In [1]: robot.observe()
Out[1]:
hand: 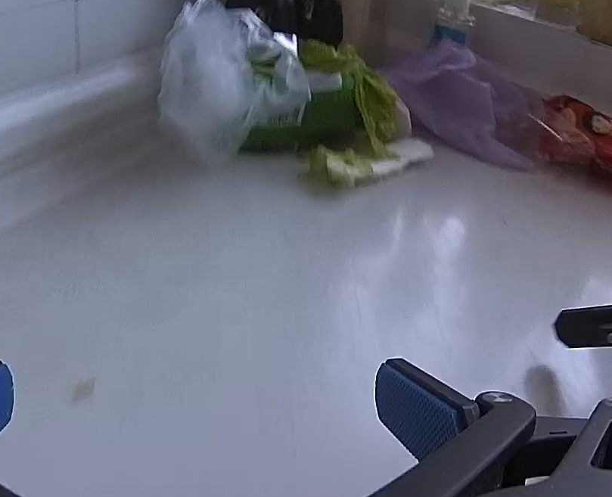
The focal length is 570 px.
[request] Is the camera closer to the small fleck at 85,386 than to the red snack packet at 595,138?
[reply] Yep.
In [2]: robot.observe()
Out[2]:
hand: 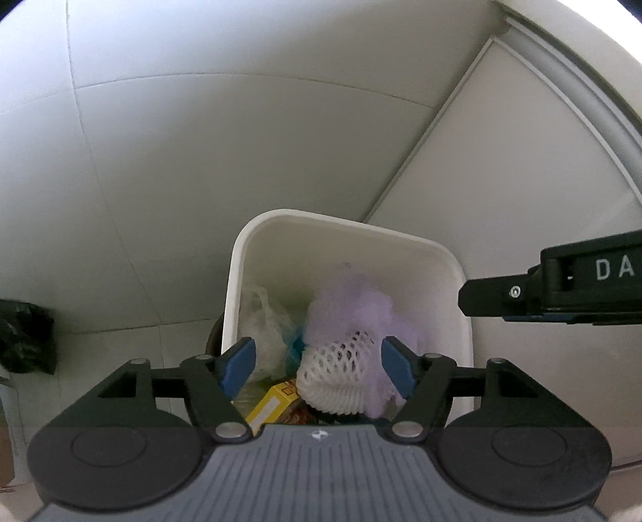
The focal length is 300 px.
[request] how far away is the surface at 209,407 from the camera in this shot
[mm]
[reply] 66
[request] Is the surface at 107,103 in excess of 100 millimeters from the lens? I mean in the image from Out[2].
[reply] Yep.
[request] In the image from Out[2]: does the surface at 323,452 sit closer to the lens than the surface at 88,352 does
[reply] Yep.
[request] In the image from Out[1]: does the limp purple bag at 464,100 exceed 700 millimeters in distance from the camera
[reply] Nope.
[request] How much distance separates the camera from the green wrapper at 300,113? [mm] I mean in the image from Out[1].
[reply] 324
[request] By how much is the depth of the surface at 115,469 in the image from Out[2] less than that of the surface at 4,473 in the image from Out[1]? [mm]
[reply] 102
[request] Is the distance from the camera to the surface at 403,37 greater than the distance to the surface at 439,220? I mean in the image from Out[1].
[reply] Yep.
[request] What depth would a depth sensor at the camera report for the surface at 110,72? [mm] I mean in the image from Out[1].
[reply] 295
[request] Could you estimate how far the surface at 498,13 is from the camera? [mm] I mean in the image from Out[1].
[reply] 415
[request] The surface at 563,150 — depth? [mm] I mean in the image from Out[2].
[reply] 160
